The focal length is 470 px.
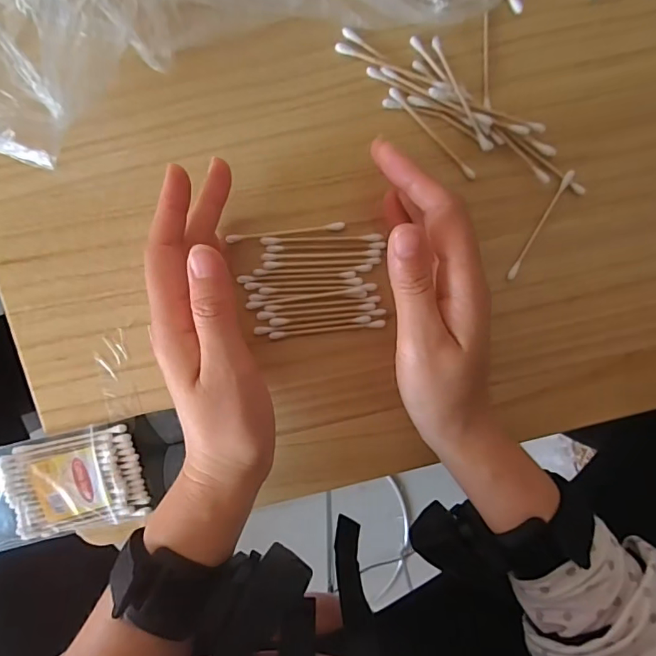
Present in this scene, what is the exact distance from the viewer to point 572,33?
28.6 cm

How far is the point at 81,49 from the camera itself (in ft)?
0.855

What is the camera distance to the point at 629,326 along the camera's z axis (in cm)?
30.0

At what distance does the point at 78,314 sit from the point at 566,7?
0.344 metres

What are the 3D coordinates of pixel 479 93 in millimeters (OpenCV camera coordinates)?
(90, -139, 285)

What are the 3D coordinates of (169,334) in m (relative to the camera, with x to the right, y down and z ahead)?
(-0.072, 0.003, 0.214)

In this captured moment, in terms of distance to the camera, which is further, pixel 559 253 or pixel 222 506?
pixel 559 253

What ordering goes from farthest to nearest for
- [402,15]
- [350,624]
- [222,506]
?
[350,624] > [402,15] > [222,506]

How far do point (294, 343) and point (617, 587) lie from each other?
217 mm

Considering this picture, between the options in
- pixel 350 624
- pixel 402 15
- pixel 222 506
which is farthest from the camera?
pixel 350 624

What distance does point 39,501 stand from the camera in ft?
0.951

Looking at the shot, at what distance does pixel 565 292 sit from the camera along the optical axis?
0.296 meters

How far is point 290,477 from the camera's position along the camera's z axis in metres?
0.302

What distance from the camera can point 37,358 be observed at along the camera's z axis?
29.2 centimetres

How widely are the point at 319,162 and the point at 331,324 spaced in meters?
0.098

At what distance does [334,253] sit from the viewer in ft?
0.946

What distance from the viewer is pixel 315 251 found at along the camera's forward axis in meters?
0.289

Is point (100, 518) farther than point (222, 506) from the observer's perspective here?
Yes

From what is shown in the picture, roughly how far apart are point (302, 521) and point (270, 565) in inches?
23.68

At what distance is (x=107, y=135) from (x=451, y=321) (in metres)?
0.224

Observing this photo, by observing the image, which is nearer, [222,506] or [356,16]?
[222,506]

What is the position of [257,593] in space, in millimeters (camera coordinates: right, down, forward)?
(-38, 142, 247)

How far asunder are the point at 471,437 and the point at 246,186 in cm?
19.2
